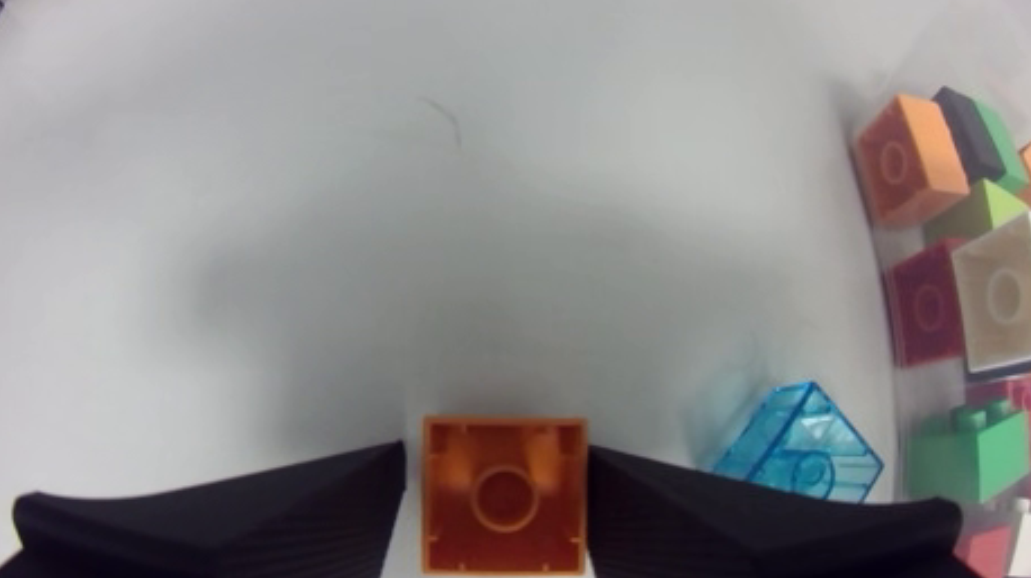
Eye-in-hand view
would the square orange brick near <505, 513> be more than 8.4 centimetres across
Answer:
no
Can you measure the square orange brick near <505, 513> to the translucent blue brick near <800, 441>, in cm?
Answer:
around 6.9 centimetres
